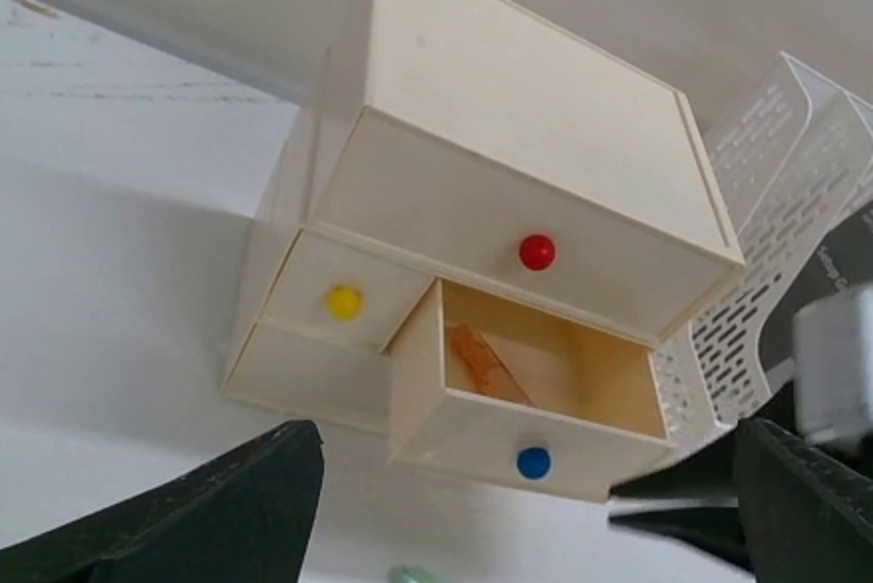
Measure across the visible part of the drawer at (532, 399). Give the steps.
Physical size ≈ 16.5 cm
Opposite edges: (390, 364), (664, 432)
Apparent size = √((664 − 390)² + (432 − 364)²) = 282 px
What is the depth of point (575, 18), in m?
0.690
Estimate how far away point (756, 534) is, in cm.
13.6
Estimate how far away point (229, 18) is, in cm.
65.4
